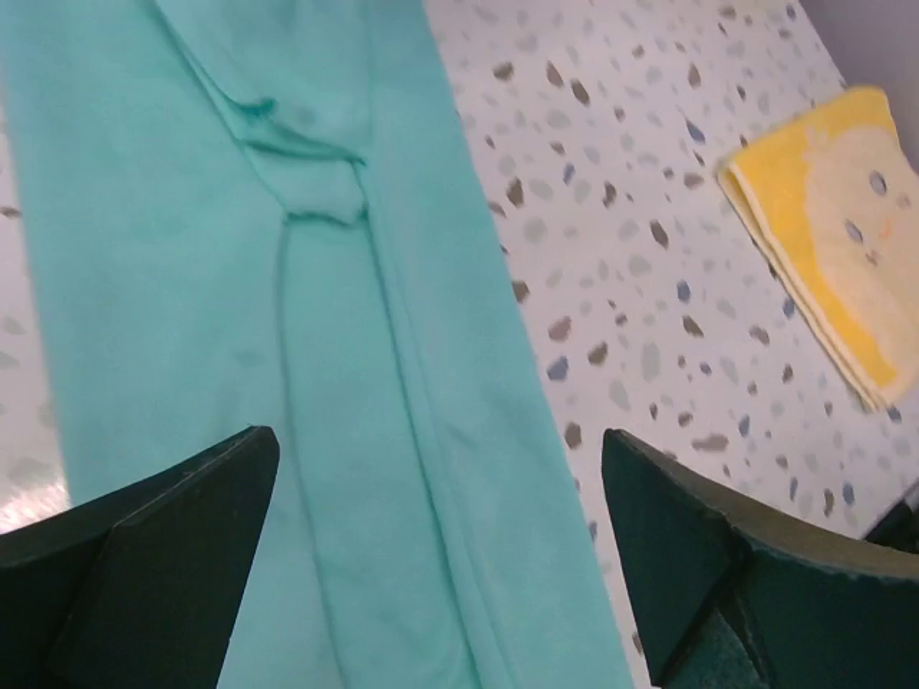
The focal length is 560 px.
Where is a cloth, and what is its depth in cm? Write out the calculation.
Position in the image: (263, 247)
Edge pixels: (59, 421), (509, 287)
Size in the image = sqrt((509 - 59)^2 + (421 - 287)^2) = 470 px
Physical size: about 24.8 cm
Depth = focal length * physical size / size in the image = 560 * 24.8 / 470 = 29.5 cm
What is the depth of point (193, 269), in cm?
29.4
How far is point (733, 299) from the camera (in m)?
0.41
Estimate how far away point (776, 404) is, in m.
0.41
